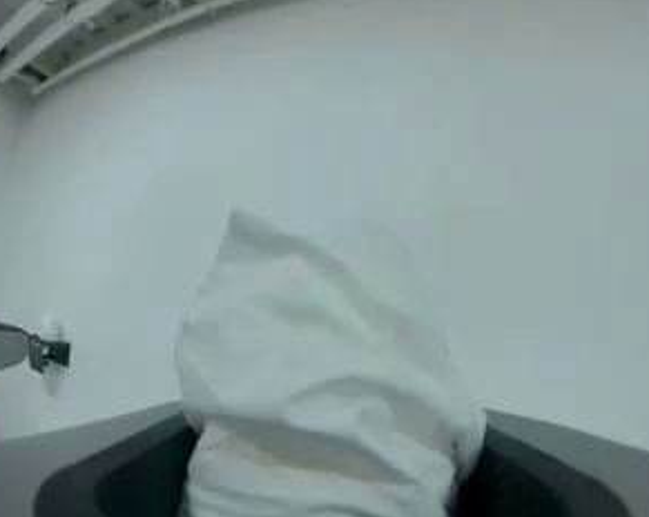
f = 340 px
- The surface at (52, 99) vs the surface at (139, 99), which is nearer the lens?
- the surface at (139, 99)
- In three-dimensional space, how far apart are the surface at (473, 166) and the surface at (139, 99)?
- roughly 5.0 feet
- The surface at (76, 210) — depth?
- roughly 4.4 feet
- Give an estimate of the distance between the surface at (92, 197) and the surface at (596, 45).
- roughly 6.6 feet
- Tell me how far into the scene the surface at (92, 197) sits, measured from the camera.
- roughly 4.4 feet
- Has the surface at (103, 132) got more than 2 feet of space between it and the camera? Yes or no?
- yes
